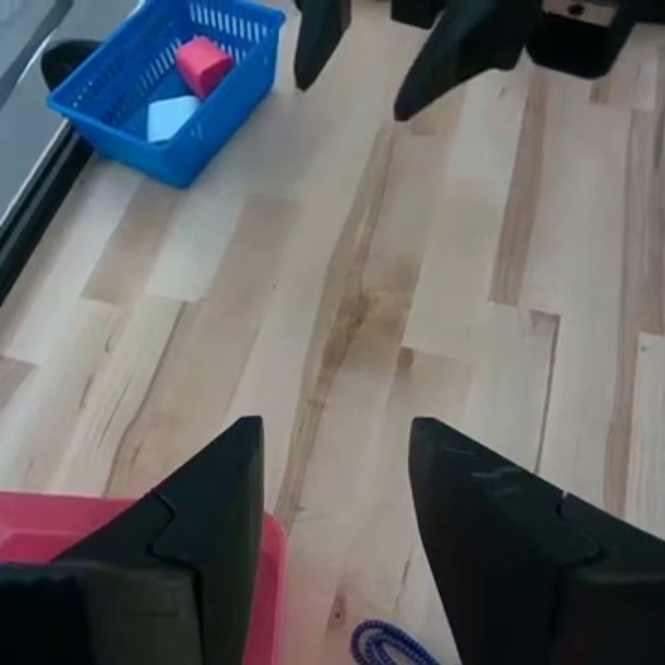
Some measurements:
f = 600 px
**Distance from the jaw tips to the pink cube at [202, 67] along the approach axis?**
381 mm

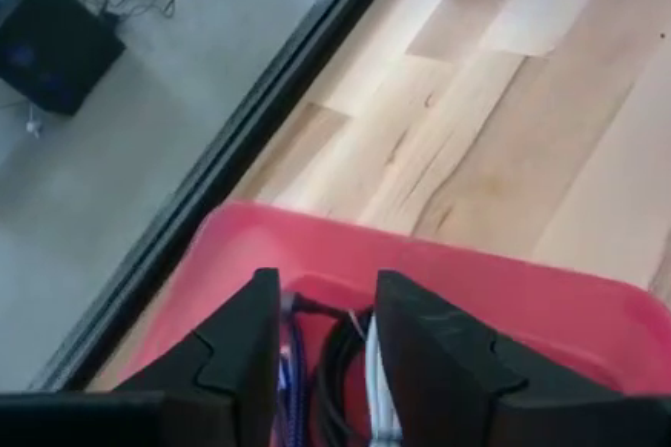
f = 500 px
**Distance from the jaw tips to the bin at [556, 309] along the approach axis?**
61 mm

